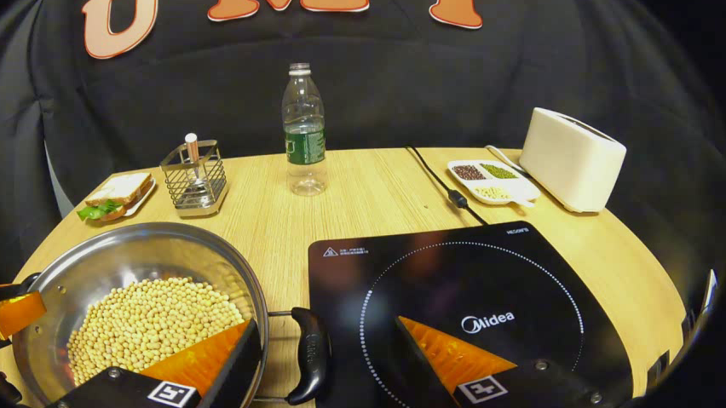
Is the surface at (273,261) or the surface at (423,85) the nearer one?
surface at (273,261)
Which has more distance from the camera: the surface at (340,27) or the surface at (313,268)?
surface at (340,27)
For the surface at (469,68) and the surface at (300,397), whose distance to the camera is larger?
surface at (469,68)
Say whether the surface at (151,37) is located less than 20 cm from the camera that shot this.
No.
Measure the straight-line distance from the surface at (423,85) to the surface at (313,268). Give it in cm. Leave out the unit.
54.4
